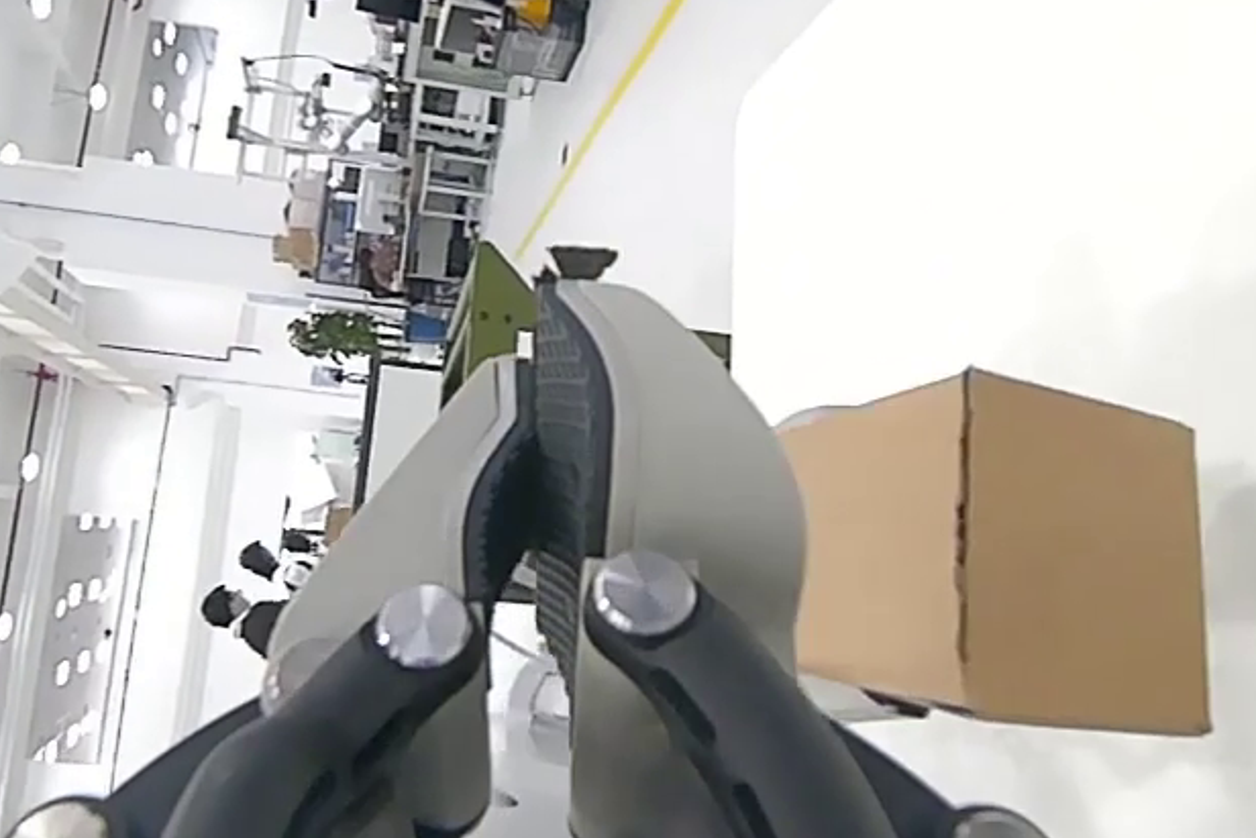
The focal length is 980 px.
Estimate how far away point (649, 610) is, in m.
0.086
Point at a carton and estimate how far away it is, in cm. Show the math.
Position in the image: (1030, 561)
Opposite edges: (984, 371), (1001, 723)
Apparent size = √((1001 − 984)² + (723 − 371)²) = 352 px
True size ≈ 8.2 cm
Distance from the camera = focal length × true size / apparent size = 980 × 8.2 / 352 = 22.8 cm
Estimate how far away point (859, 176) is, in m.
0.581
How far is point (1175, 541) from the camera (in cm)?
24.6
